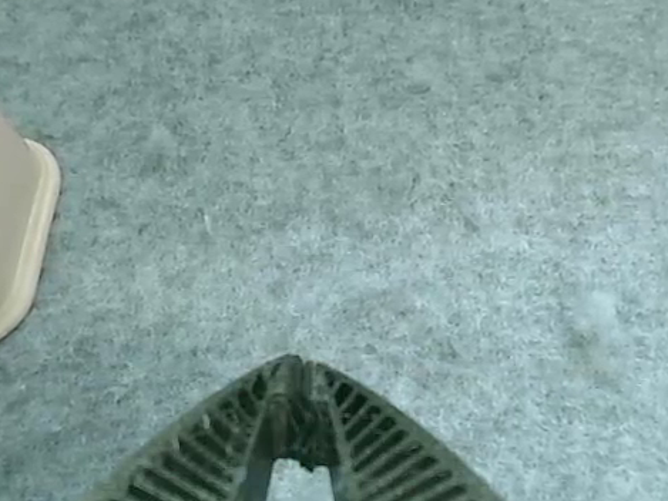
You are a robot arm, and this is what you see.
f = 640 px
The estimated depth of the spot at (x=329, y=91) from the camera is 22.8 cm.
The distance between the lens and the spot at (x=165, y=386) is 18.7 cm.
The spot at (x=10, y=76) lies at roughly 23.4 cm from the camera.
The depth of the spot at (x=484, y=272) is 19.9 cm.
